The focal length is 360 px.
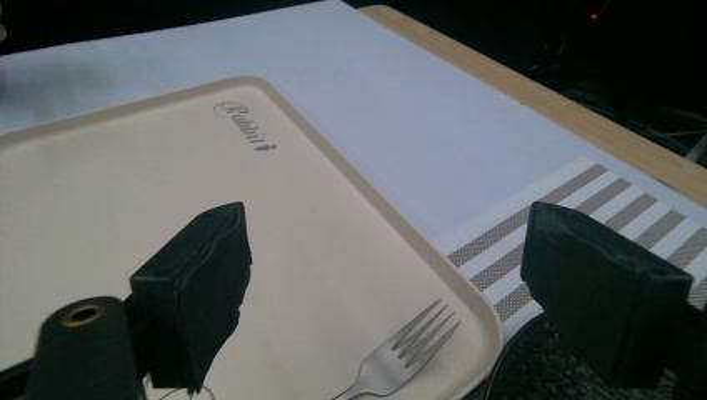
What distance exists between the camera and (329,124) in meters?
0.37

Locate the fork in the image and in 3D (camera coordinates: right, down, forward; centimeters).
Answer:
(404, 350), at (3.0, 8.8, 21.1)

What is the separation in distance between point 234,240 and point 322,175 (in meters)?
0.23

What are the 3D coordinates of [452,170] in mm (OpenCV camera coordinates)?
(90, -26, 328)

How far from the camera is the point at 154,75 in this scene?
1.395 ft

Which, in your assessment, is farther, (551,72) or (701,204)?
(551,72)

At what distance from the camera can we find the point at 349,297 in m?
0.23

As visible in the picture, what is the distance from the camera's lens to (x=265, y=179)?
30.7cm

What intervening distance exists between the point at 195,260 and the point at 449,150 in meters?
0.31

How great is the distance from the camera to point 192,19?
0.57 m

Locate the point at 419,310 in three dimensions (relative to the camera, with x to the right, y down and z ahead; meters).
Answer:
(0.042, 0.070, 0.229)

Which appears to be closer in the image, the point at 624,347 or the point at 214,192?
the point at 624,347

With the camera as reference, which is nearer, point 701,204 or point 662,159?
point 701,204

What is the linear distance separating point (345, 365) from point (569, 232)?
162mm

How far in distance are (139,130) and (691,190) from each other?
526mm

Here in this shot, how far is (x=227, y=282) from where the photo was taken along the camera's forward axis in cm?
7.9

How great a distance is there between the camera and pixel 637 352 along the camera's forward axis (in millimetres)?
62

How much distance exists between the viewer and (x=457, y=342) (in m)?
0.21
